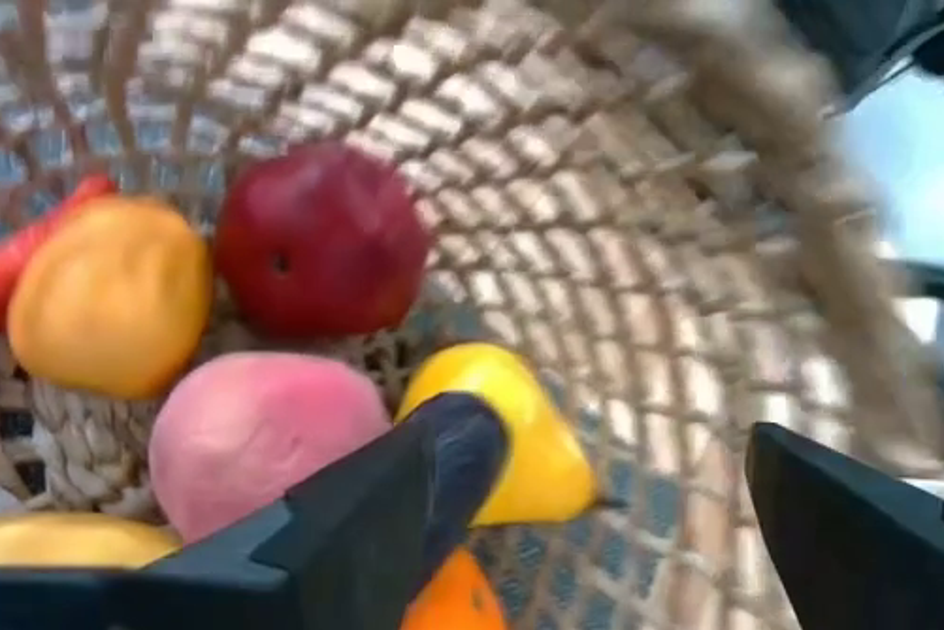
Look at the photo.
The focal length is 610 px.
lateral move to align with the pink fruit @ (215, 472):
10.3 centimeters to the left
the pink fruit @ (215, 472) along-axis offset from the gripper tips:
4.9 centimeters
